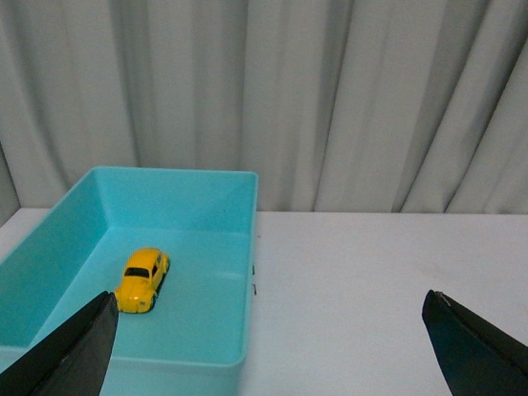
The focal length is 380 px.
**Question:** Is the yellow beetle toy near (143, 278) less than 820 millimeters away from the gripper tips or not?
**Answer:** yep

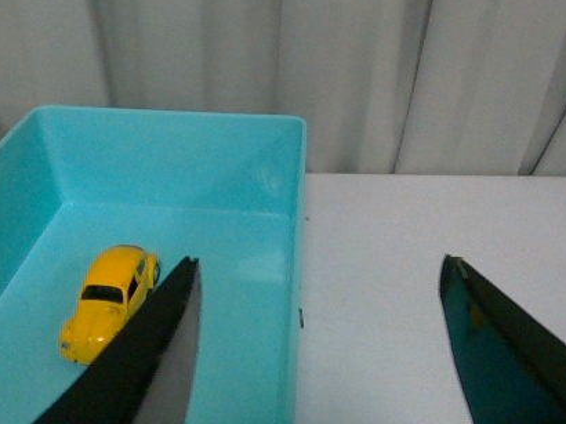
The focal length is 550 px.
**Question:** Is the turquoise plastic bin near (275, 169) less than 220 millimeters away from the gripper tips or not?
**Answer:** nope

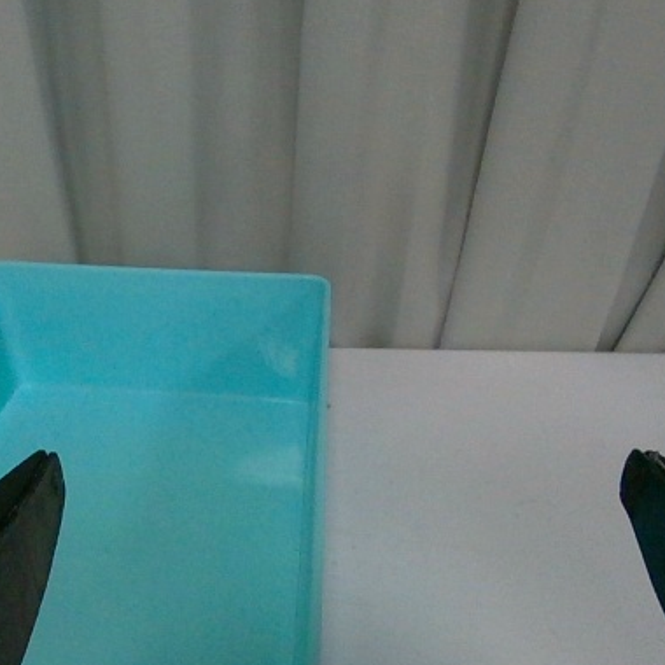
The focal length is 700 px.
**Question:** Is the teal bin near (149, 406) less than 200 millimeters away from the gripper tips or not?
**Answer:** nope

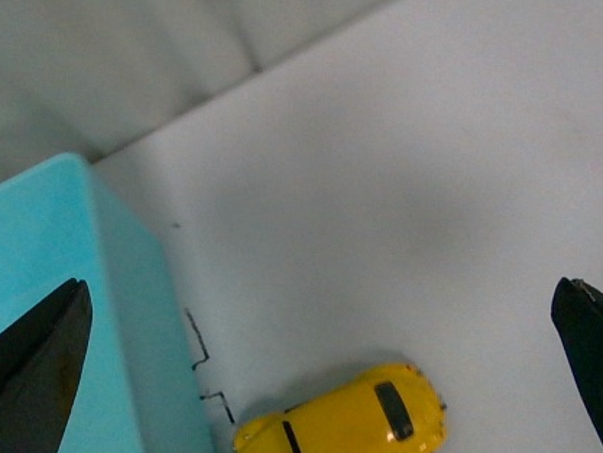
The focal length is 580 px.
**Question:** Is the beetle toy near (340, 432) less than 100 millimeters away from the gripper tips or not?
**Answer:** nope

